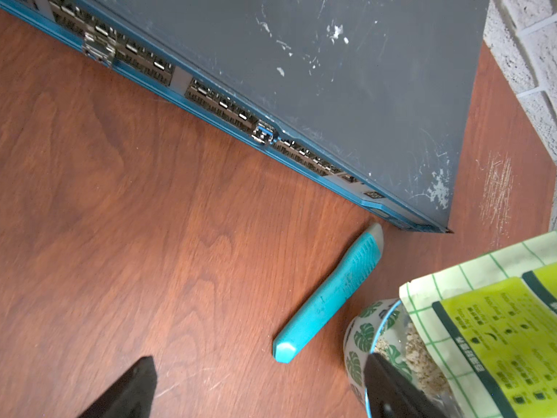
### how far is the leaf-printed bowl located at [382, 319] in front of gripper along the direction its pointing
Report lengths in cm. Answer in a sentence.
The remaining forward travel before the fingers are even with the leaf-printed bowl is 8.3 centimeters.

### Work out how far the gripper fingertips are from the teal utility knife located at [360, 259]. Report lengths in cm. Answer in a sentence.
The distance from the fingertips to the teal utility knife is 16.9 centimeters.

### Which side of the fingers is the leaf-printed bowl on, and how far over, in cm? Answer in a sentence.
The arm's lateral step to align the jaws with the leaf-printed bowl is 9.8 centimeters right.

